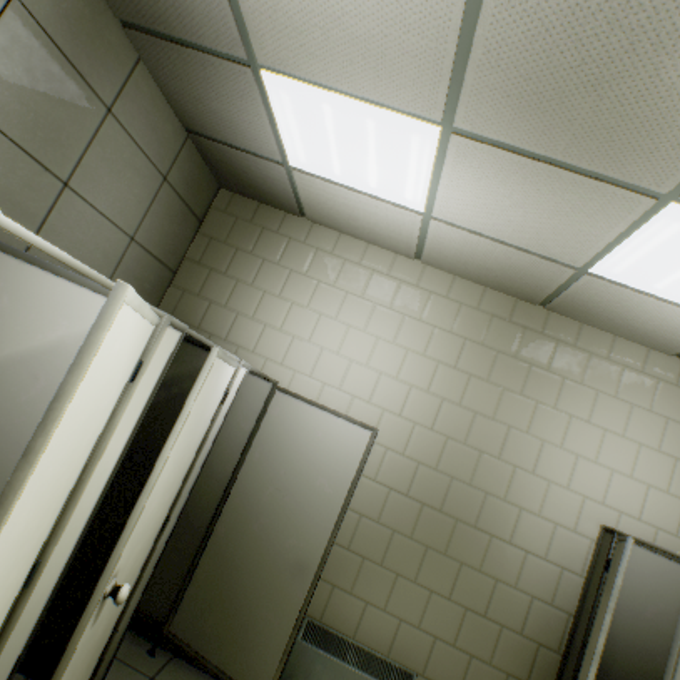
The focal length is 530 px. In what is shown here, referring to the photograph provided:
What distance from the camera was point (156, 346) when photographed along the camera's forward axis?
1.88 m

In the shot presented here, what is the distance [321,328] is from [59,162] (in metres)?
2.19

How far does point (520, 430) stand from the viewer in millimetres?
3997

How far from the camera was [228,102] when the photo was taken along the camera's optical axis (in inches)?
118

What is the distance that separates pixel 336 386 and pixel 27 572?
2660 mm

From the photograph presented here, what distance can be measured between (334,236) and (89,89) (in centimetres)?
217

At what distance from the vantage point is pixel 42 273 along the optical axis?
1.93 metres

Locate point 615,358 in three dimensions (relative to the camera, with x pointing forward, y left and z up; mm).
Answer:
(4042, -2047, -119)

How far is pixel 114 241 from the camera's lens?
3.42 metres

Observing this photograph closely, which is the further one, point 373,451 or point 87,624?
point 373,451

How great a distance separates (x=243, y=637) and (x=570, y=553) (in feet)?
7.37

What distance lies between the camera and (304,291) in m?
4.29

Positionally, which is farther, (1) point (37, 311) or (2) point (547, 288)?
(2) point (547, 288)

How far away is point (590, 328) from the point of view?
13.4 ft

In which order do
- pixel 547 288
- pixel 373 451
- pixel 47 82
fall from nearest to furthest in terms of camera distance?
1. pixel 47 82
2. pixel 547 288
3. pixel 373 451

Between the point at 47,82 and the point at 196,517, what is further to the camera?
the point at 196,517

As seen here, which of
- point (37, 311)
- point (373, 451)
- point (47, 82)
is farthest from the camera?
point (373, 451)

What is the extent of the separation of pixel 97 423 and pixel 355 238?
3084 mm

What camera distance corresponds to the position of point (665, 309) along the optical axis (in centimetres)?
331

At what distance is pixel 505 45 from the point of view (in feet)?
5.95

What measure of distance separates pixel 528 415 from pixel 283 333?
1944mm

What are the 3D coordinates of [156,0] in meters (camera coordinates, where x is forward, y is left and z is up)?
(2.34, 0.86, 1.58)

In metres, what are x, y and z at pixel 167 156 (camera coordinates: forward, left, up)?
(3.58, 1.19, 1.28)
